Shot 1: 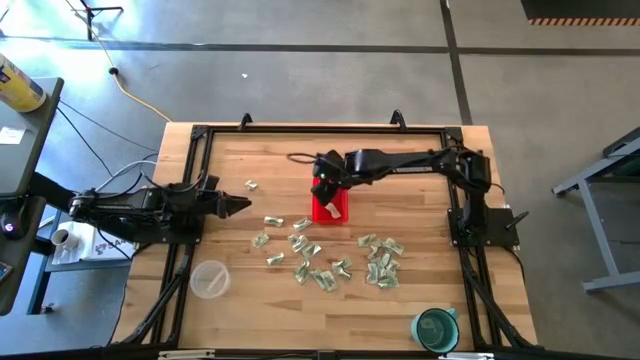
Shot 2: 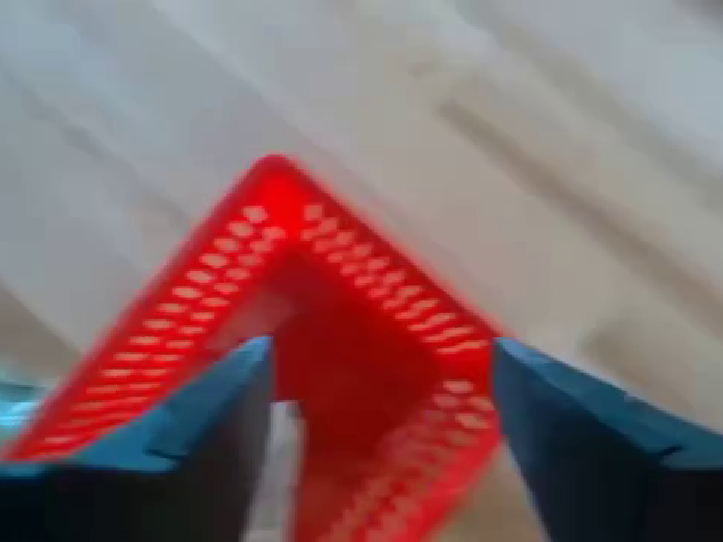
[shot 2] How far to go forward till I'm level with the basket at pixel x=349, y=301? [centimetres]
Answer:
9.1
